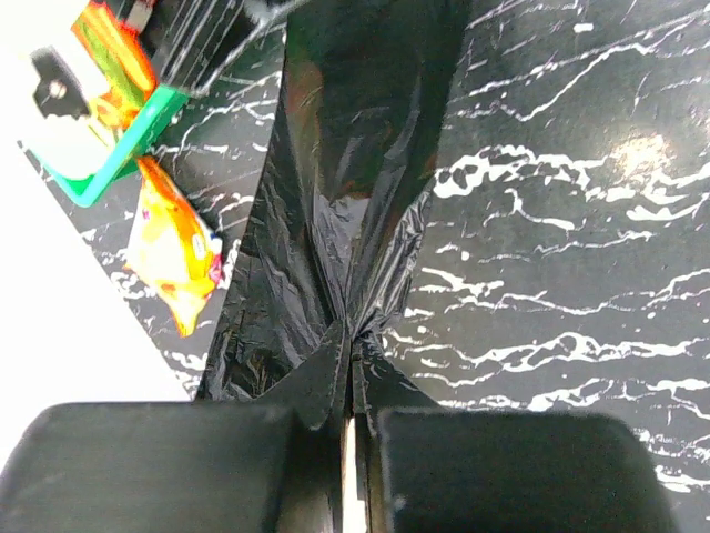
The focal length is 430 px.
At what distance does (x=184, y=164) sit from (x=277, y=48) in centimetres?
16.3

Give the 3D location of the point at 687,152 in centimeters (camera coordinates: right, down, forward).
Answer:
(18.7, -6.7, 24.2)

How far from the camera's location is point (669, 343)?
30.2 centimetres

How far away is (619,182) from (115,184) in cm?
48.9

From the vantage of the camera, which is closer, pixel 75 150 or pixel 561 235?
pixel 561 235

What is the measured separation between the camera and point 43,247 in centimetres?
54.6

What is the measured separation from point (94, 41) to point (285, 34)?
13.3 cm

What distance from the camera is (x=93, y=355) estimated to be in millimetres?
577

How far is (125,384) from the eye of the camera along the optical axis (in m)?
0.61

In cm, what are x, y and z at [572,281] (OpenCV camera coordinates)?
(15.6, 0.8, 30.9)

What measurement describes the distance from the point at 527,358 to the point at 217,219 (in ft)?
1.05

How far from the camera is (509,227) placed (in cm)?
31.0

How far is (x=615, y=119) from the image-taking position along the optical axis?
0.25 meters

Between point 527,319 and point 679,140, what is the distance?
157 millimetres

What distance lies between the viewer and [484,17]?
0.823 ft

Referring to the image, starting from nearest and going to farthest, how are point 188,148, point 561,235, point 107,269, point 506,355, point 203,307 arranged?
1. point 561,235
2. point 506,355
3. point 188,148
4. point 203,307
5. point 107,269

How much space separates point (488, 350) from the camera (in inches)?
14.75

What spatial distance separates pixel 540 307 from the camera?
33.1 cm

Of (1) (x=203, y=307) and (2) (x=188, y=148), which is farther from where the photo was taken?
(1) (x=203, y=307)

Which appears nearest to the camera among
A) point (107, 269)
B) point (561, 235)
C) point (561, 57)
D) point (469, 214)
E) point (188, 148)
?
point (561, 57)

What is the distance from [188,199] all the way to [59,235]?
0.25 m

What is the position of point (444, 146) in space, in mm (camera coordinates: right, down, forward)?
(61, -87, 300)

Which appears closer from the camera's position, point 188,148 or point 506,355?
point 506,355
